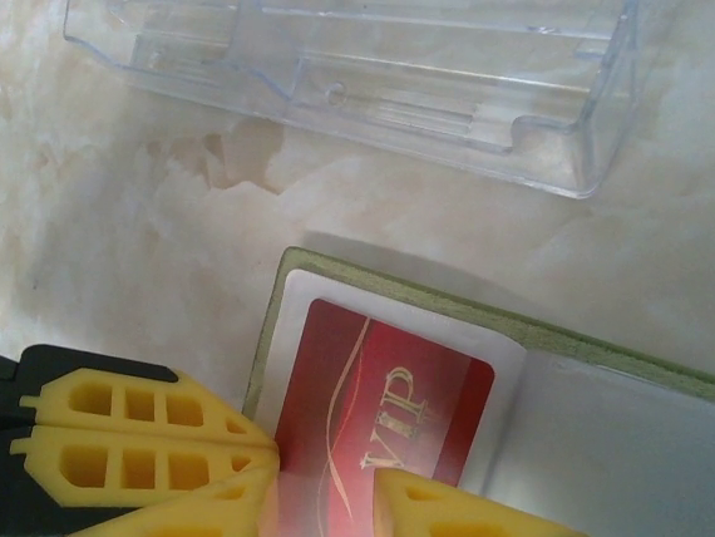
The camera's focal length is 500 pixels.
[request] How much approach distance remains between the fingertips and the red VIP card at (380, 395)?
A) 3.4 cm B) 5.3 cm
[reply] A
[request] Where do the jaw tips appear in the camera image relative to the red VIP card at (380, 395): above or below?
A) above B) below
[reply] B
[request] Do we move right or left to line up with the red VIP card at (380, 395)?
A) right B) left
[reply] A
